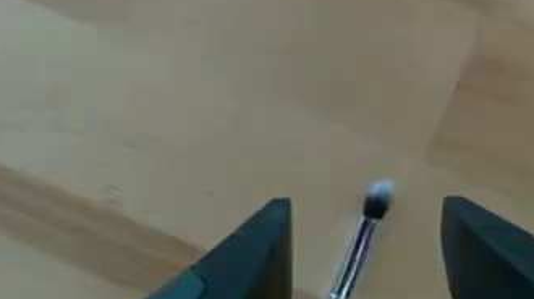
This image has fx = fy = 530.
**Question:** Along the approach direction, how far must the gripper still advance to reach the thin brush at x=351, y=264? (Unit: metres) Just the number.
**Answer:** 0.029

**Question:** Give me the side offset to the thin brush at x=351, y=264, measured from the fingertips. (Unit: metres)
**Answer:** left by 0.004

**Question:** How far above or below the gripper's pointing line does the thin brush at x=351, y=264 sit in the in-hand camera? (Unit: metres)
**Answer:** down by 0.029

